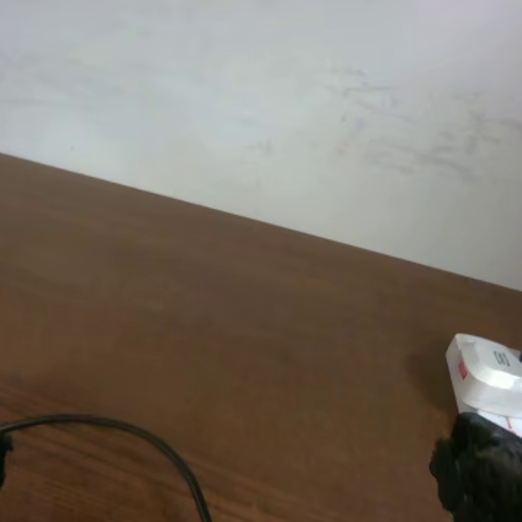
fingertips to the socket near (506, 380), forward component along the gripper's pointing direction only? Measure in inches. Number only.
7.7
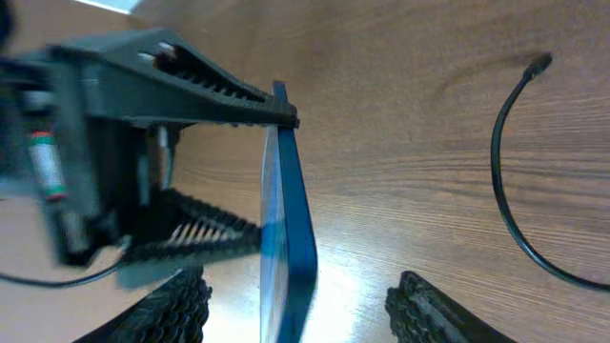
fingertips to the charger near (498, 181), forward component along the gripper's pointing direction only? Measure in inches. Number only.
5.4
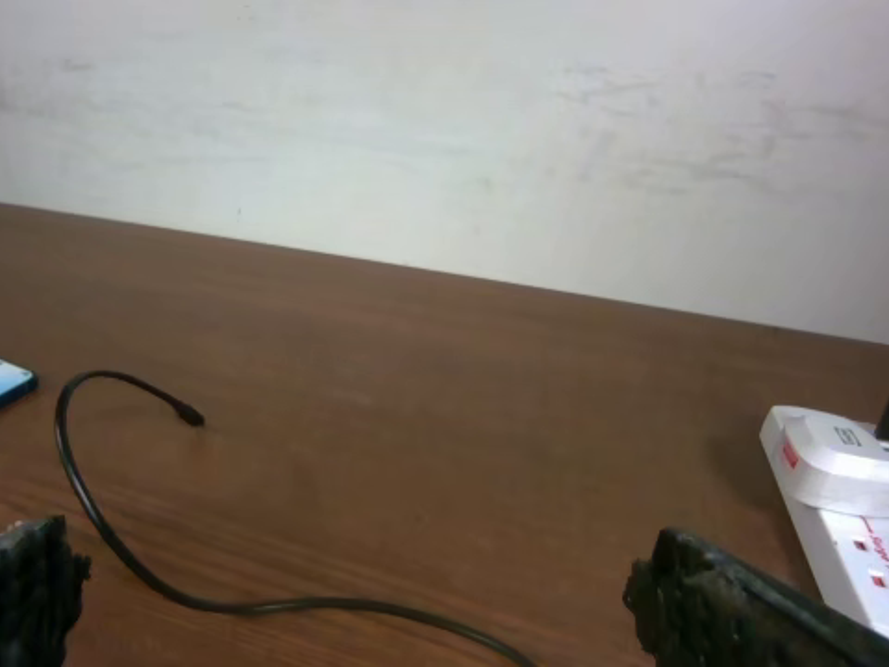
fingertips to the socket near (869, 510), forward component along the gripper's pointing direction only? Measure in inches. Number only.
6.8
